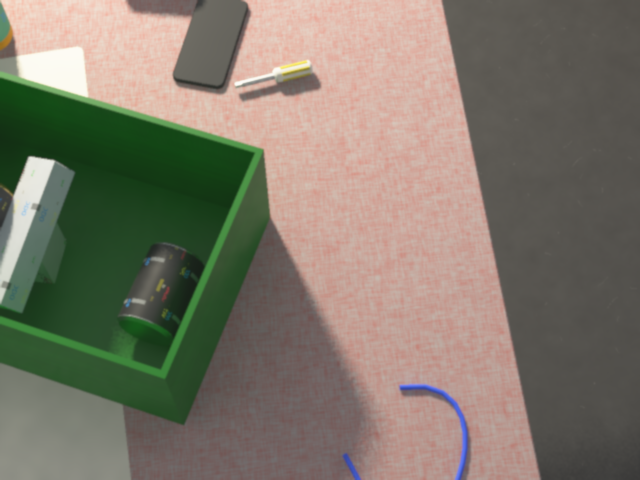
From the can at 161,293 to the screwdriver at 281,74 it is 1.3 feet.
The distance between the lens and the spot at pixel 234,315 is 4.4 feet.
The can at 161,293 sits 4.1 feet from the camera.
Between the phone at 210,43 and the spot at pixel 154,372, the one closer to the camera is the spot at pixel 154,372.
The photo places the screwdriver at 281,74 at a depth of 4.8 feet.
